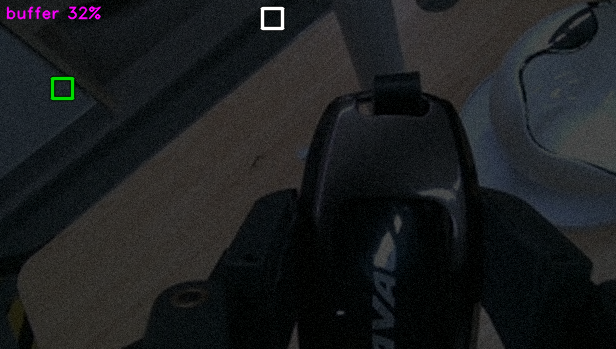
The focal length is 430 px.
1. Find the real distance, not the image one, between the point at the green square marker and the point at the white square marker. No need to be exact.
approx 66 cm
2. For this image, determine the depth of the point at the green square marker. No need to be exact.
Somewhere near 131 cm.
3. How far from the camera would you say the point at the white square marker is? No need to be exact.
About 143 cm.
